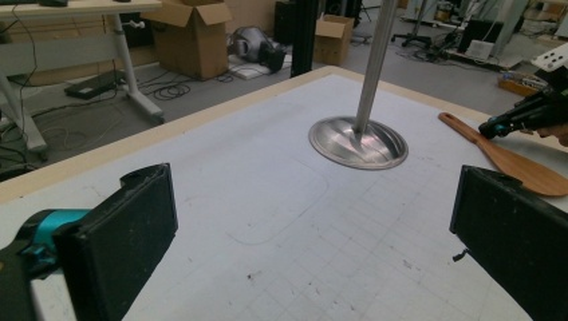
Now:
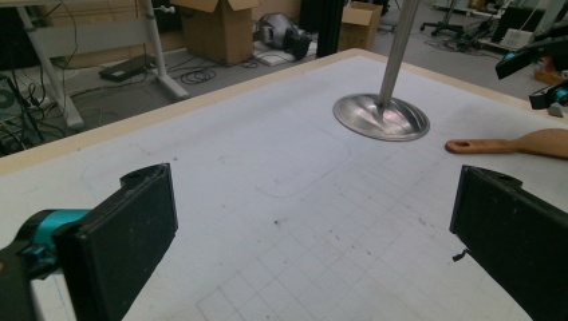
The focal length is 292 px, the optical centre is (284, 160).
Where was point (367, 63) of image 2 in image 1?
[342, 82]
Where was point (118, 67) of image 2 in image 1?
[85, 84]
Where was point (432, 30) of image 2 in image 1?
[402, 41]
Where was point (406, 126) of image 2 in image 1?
[384, 151]
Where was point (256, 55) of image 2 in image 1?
[231, 69]
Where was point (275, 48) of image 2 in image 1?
[250, 62]
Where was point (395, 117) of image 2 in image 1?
[373, 141]
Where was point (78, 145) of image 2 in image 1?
[21, 190]
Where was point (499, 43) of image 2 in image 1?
[464, 53]
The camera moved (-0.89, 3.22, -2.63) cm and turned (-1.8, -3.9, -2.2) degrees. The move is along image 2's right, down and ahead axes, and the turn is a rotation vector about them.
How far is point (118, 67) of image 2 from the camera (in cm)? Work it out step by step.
Same point in image 1: (85, 84)
Lens distortion: small
Without the rotation = (85, 84) rotated by (1.8, 3.9, 2.2) degrees = (114, 71)
Shift in x = 114 - 118 = -4 px, too small to triangulate
Depth ≈ 210.1 cm
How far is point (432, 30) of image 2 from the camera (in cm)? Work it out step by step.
Same point in image 1: (402, 41)
Lens distortion: small
Without the rotation = (402, 41) rotated by (1.8, 3.9, 2.2) degrees = (433, 31)
Shift in x = 433 - 432 = 1 px, too small to triangulate
Depth ≈ 339.9 cm
